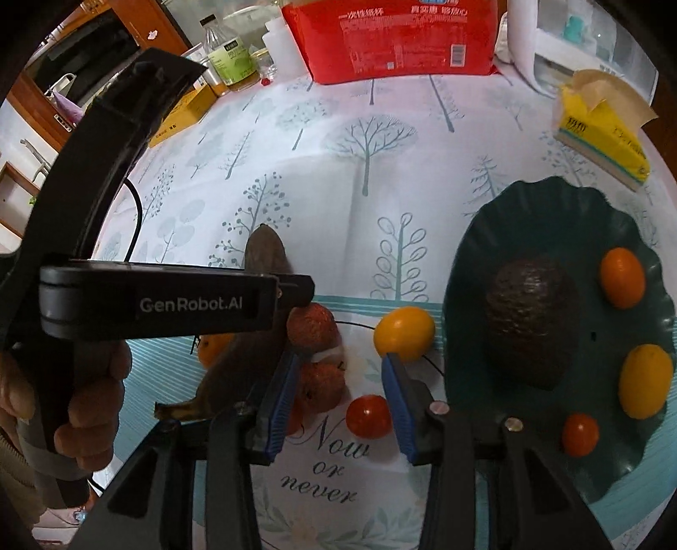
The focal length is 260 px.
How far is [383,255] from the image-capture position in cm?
18.1

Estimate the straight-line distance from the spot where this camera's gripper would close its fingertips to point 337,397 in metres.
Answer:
0.024

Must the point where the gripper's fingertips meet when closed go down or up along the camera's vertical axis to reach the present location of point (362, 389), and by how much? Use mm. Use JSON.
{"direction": "down", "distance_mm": 25}

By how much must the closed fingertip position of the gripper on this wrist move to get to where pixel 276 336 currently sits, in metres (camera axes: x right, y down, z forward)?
(-0.038, -0.010, 0.016)

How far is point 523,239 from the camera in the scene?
0.147 meters

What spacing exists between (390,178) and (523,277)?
143mm

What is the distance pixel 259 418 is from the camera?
0.072 metres

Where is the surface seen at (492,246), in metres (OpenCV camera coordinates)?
(0.098, -0.029, 0.143)

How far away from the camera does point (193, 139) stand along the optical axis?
0.342 meters

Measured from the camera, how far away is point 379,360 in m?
0.157

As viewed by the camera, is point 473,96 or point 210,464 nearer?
point 210,464

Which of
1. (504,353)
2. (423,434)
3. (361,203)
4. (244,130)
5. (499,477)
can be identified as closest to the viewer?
(499,477)

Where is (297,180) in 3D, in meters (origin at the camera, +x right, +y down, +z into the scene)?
(-0.040, -0.105, 0.228)

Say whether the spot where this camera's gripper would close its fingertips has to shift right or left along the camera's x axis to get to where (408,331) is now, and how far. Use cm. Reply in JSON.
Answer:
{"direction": "right", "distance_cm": 3.5}

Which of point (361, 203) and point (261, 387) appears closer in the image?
point (261, 387)

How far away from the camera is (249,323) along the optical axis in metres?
0.085

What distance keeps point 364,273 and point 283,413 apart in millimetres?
119

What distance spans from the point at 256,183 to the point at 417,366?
227mm

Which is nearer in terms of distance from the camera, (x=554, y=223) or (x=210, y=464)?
(x=210, y=464)

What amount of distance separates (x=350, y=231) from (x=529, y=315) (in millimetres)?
139

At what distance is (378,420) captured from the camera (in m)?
0.126

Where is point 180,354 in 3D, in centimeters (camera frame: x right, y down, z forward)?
(-14.2, 5.7, 19.5)

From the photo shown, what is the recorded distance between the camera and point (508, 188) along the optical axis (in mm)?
145

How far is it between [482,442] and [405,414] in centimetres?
2.9

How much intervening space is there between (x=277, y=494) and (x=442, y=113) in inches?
15.21

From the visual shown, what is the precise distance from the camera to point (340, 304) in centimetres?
17.6

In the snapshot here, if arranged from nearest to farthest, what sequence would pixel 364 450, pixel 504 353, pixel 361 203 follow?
pixel 504 353 < pixel 364 450 < pixel 361 203
